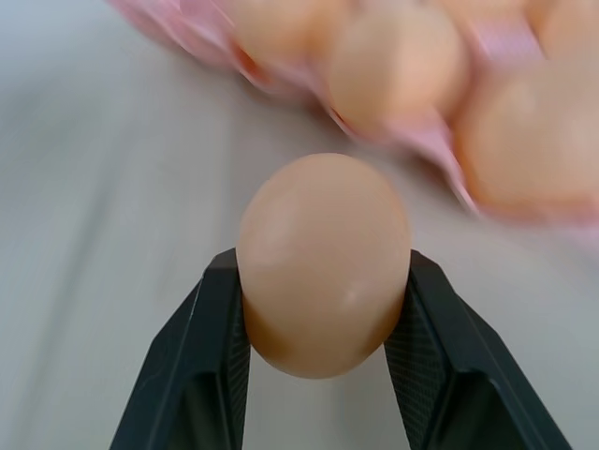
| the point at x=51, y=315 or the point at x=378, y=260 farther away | The point at x=51, y=315 |
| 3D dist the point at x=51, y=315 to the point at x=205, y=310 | 4 inches |
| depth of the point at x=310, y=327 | 3 inches |
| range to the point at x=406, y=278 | 3 inches |
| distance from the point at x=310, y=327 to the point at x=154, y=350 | 1 inch |
